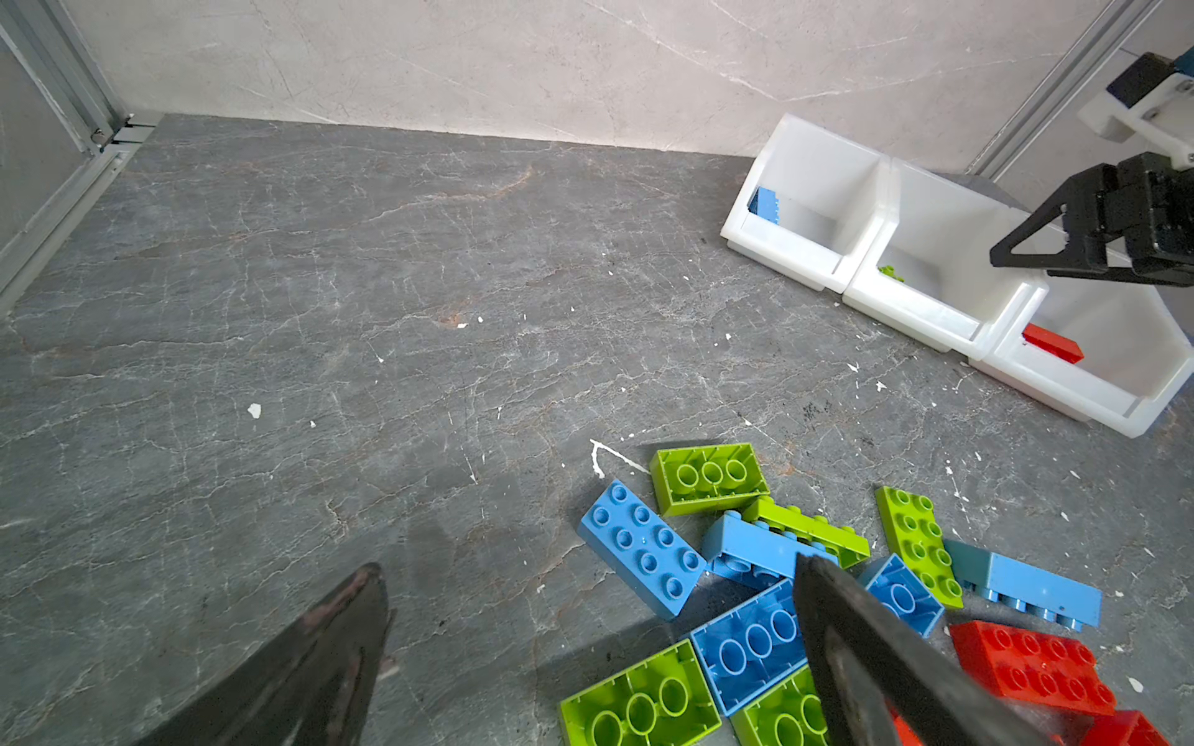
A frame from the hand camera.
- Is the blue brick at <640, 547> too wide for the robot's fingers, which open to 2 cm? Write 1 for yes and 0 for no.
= 1
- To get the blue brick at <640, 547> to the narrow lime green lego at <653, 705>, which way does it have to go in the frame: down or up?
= down
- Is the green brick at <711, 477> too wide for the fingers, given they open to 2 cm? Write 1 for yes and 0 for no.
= 1
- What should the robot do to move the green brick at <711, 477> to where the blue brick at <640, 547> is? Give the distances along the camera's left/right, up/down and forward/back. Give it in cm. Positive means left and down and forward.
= [5, 2, -4]
